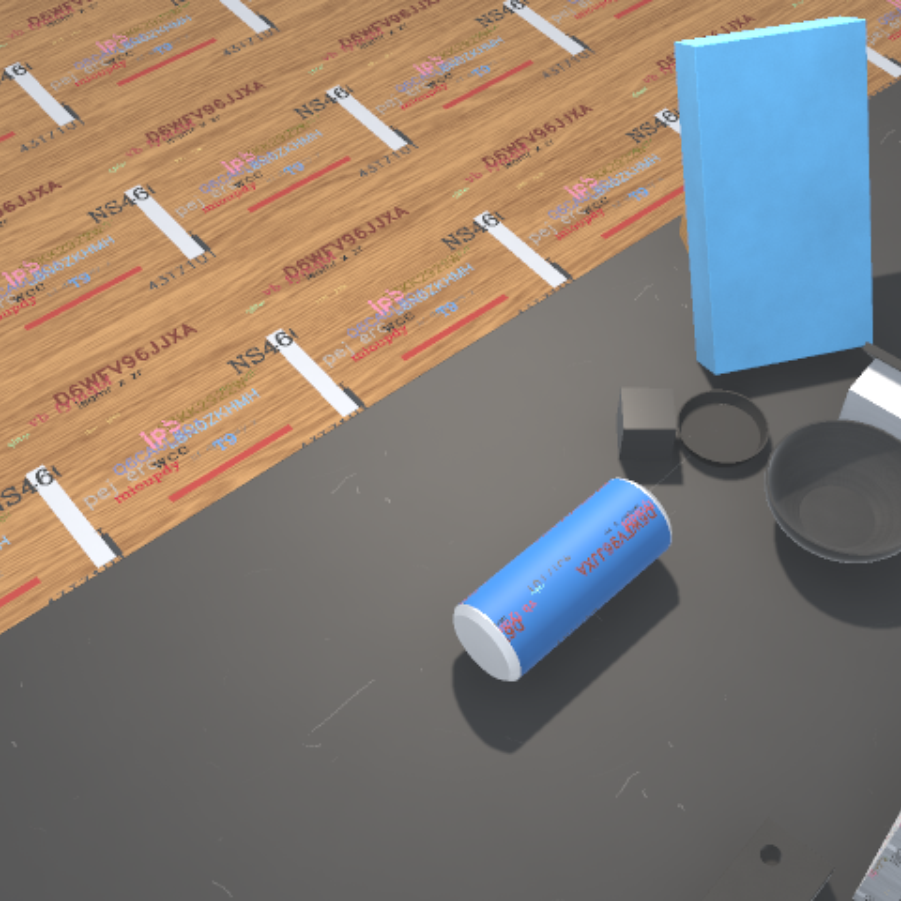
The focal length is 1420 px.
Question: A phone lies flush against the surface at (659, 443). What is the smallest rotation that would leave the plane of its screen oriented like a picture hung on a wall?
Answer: 0 deg

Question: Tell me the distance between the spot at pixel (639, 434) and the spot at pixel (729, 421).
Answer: 7.4 centimetres

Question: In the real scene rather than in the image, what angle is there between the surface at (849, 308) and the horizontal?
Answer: 57 deg

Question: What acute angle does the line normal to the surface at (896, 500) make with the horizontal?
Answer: 48 deg

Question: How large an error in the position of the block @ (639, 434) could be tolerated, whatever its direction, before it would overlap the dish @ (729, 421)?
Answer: 0.4 centimetres

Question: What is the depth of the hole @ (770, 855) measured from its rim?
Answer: 0.6 centimetres

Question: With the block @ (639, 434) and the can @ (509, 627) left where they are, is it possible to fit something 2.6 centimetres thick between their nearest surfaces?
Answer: yes

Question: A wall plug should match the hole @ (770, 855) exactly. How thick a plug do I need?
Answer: 1.1 centimetres

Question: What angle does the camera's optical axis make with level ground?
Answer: 53 deg

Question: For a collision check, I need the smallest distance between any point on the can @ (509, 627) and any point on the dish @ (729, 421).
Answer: 6.6 centimetres

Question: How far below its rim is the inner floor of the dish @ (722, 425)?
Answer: 0.9 centimetres

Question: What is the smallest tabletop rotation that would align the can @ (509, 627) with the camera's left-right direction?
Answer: 43 deg

